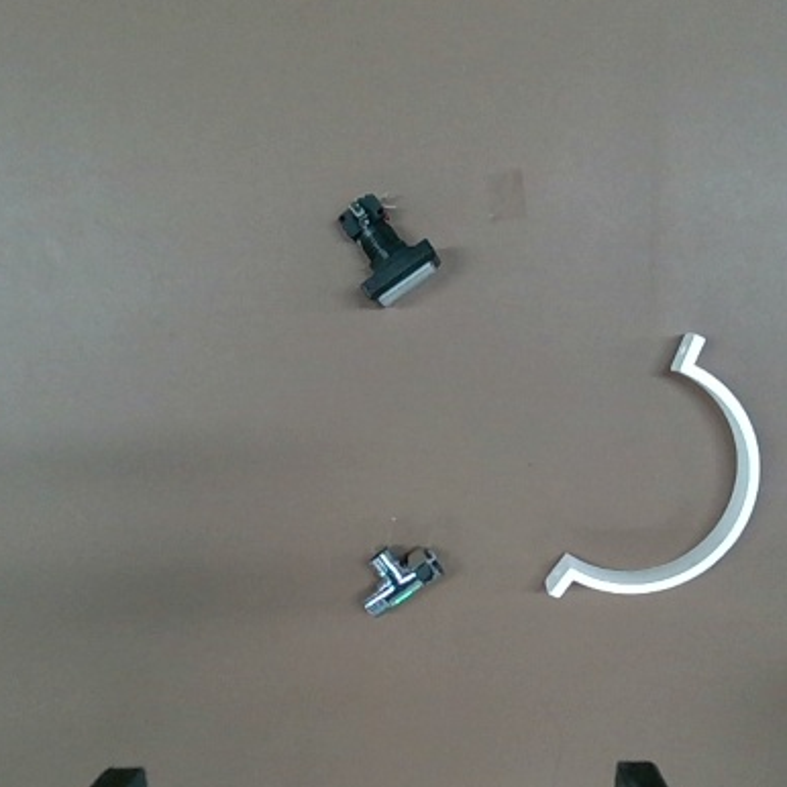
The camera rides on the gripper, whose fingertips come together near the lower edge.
Prompt: To center the gripper on the white curved strip seen at (573,571), go left or right? Answer in JSON.
Response: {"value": "right"}

Prompt: If the gripper moves 80 centimetres in the direction it points, is it still short of the white curved strip seen at (573,571), or not? Answer in JSON.
Response: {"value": false}

